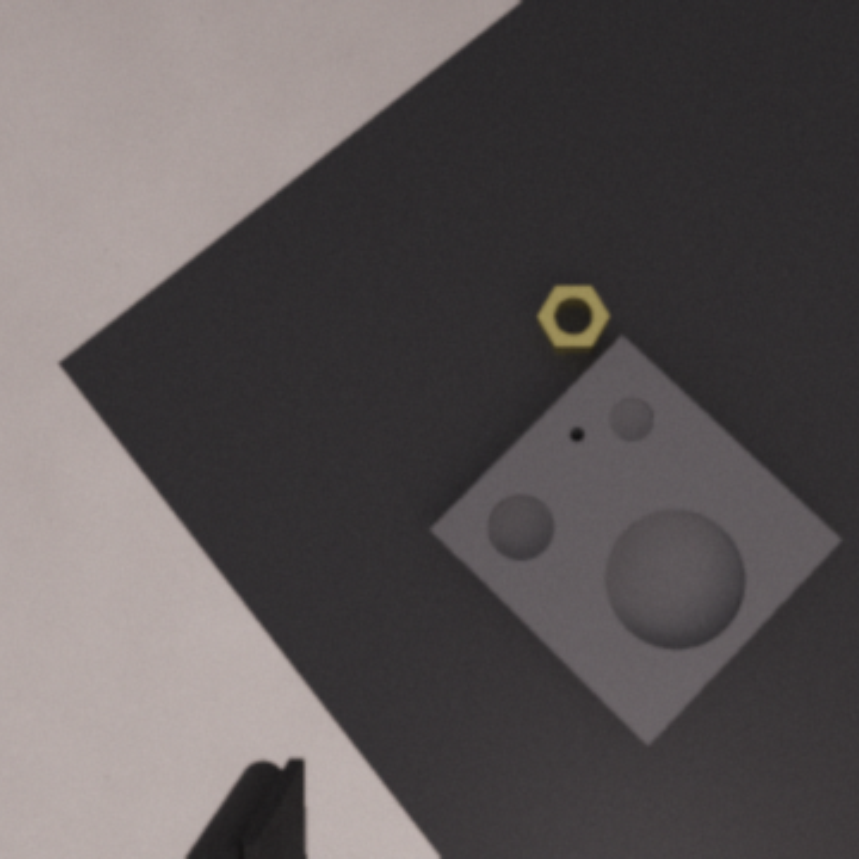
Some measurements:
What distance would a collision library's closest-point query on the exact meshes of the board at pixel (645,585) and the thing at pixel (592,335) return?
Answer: ~0.4 centimeters
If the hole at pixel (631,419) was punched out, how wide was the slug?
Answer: ~1.4 centimeters
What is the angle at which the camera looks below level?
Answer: ~78 degrees
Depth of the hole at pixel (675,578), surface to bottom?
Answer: ~1.0 centimeters
